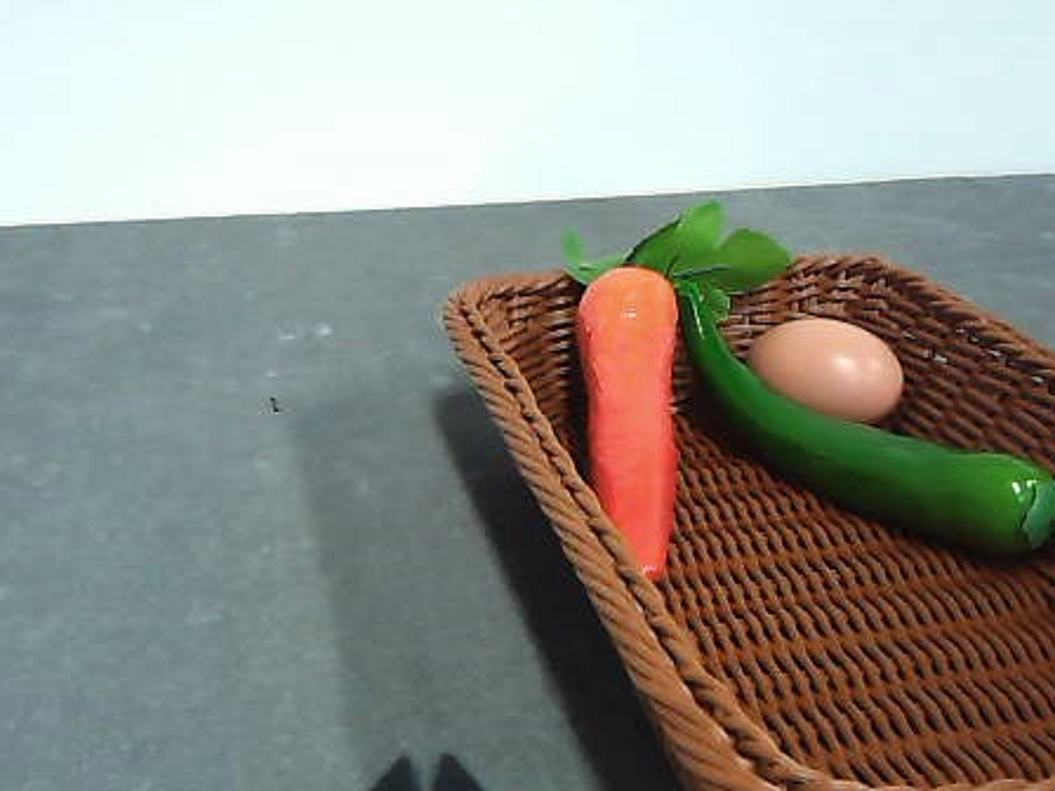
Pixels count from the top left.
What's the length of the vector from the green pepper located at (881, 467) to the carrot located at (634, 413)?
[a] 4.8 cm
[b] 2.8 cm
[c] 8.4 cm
[c] 8.4 cm

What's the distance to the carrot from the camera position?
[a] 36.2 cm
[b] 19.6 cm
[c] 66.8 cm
[a] 36.2 cm

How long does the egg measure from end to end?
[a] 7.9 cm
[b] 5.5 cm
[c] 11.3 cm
[b] 5.5 cm

